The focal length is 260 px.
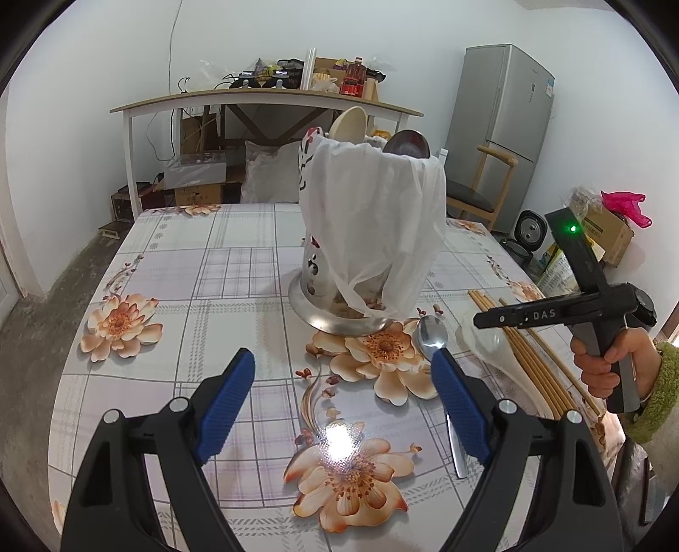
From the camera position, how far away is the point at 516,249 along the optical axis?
1.440 m

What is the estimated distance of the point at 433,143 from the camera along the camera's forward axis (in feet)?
6.465

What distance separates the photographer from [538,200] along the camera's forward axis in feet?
5.403

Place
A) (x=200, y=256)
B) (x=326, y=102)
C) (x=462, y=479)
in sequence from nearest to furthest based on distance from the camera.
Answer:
(x=462, y=479)
(x=200, y=256)
(x=326, y=102)

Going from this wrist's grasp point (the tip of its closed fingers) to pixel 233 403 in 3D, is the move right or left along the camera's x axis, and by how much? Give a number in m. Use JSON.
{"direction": "left", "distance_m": 0.040}

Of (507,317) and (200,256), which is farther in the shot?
(200,256)

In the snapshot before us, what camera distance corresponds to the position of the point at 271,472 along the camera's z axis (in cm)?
13.5

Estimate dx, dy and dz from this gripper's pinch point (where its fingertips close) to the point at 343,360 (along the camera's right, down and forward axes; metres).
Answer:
(0.004, 0.030, 0.090)

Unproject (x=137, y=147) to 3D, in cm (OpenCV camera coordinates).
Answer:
(-145.3, -99.2, 124.7)

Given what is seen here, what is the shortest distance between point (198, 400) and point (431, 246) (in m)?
0.189

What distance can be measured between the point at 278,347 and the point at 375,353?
0.088 metres

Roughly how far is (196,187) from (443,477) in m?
1.238

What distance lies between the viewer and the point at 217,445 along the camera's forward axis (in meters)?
0.067

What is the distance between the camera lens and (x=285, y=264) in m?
0.318

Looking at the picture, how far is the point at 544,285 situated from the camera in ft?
3.956

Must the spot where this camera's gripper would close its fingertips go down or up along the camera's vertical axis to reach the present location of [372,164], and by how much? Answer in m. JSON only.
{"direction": "up", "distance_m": 0.112}

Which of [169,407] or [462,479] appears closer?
[169,407]

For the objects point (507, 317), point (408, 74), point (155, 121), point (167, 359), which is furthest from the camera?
point (408, 74)

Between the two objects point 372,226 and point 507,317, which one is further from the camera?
point 507,317

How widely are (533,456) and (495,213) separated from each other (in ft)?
3.962

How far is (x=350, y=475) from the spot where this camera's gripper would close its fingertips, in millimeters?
93

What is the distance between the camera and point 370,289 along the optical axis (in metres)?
0.217

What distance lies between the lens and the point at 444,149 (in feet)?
6.003

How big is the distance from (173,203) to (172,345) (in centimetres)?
168.9

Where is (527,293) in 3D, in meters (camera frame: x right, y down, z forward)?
(0.324, 0.012, 0.368)

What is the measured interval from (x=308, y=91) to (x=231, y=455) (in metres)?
0.924

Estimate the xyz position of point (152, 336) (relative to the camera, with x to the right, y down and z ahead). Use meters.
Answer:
(-0.175, 0.047, 0.196)
